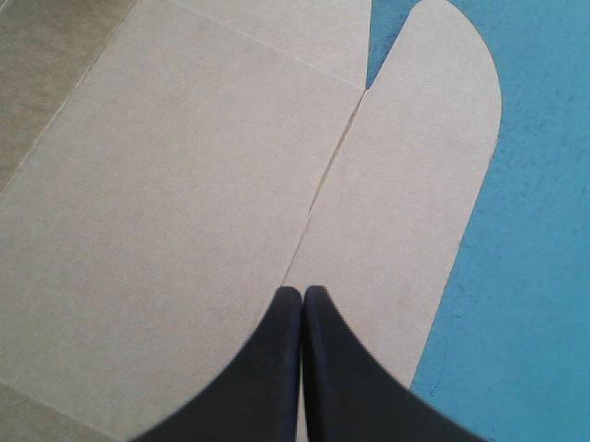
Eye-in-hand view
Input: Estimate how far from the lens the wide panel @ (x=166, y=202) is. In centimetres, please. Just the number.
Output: 30.4
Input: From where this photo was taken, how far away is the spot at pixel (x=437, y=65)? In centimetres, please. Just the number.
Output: 34.9
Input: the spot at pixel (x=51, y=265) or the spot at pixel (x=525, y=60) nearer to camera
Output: spot at pixel (x=51, y=265)
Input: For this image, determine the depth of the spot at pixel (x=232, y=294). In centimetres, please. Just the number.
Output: 28.8
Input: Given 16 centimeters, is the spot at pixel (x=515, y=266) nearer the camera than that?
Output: No.
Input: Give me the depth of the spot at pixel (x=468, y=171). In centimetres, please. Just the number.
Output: 32.3
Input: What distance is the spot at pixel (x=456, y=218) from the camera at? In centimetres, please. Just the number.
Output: 31.1
